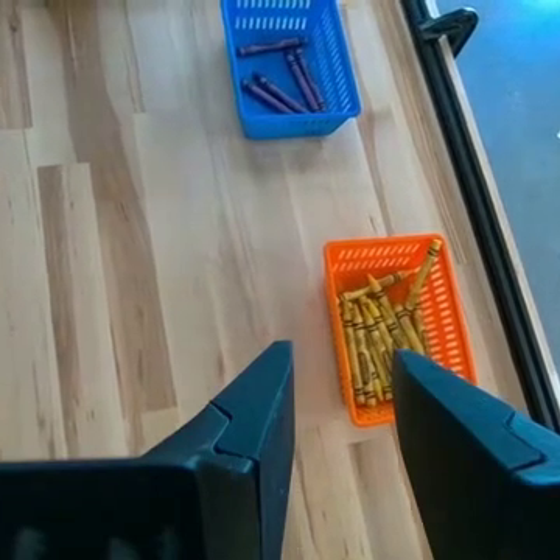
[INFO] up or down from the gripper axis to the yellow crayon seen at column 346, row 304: Down.
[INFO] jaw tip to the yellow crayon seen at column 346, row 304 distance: 352mm.
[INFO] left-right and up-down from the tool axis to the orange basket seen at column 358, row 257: 35mm right, 81mm down.
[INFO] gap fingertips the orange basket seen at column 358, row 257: 342mm.
